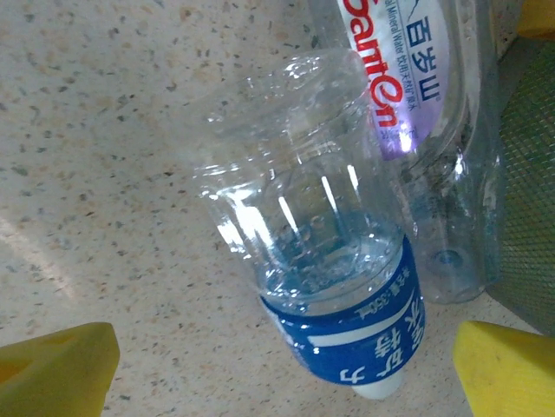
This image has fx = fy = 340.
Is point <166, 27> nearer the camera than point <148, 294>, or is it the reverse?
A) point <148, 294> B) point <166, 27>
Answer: B)
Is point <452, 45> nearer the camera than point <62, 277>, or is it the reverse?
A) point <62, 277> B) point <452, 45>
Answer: B)
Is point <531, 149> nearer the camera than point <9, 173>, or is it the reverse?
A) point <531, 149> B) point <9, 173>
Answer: B)
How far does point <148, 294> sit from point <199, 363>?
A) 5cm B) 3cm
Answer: A)
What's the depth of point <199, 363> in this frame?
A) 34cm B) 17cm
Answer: B)
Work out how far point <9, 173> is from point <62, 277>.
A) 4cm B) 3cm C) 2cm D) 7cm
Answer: A)
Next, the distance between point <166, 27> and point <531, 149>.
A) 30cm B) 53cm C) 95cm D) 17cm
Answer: D)
